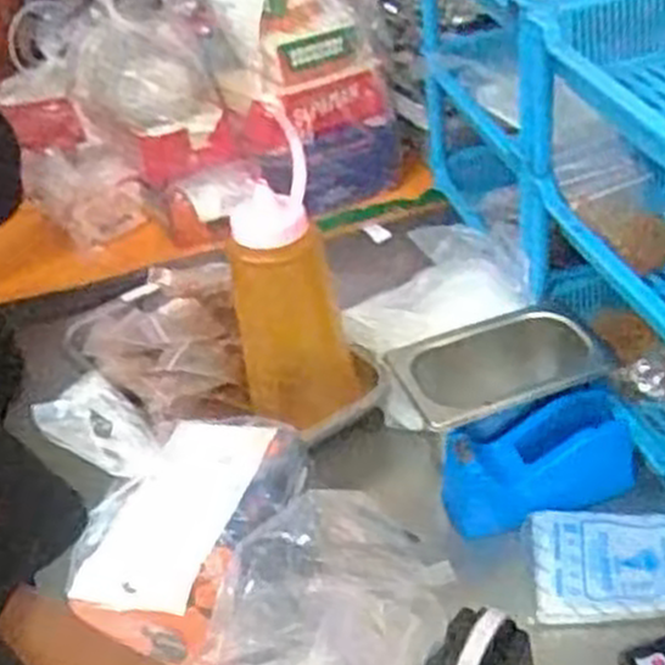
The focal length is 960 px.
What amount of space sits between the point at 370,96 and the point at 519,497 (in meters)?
0.557

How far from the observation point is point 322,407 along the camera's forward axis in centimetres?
81.5

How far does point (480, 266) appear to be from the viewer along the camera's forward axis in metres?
0.942

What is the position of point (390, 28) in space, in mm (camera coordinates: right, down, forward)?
(75, -369, 1228)

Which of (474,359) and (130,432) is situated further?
(474,359)

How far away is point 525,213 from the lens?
0.936 metres

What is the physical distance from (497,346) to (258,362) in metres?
0.203

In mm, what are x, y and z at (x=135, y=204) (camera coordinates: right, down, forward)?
(-218, -140, 1139)

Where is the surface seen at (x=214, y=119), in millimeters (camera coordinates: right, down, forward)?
(-125, -229, 1108)

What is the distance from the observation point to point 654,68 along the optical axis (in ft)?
2.460

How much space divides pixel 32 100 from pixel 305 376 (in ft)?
2.087

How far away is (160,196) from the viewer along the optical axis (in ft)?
3.689

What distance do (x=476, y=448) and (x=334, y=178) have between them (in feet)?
1.551

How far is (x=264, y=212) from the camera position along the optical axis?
759 millimetres

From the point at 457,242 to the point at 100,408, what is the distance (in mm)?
458

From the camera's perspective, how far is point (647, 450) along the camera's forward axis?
73.0cm

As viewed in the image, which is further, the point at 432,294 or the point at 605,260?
the point at 432,294

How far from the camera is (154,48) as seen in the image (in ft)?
3.564

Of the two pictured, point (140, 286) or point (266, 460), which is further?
point (140, 286)

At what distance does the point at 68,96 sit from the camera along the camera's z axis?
1.220m

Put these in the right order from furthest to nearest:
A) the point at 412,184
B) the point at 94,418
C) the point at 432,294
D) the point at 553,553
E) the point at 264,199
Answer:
1. the point at 412,184
2. the point at 432,294
3. the point at 264,199
4. the point at 553,553
5. the point at 94,418

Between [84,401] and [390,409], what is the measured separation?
0.998ft

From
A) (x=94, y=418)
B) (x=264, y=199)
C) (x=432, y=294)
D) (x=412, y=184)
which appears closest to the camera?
(x=94, y=418)
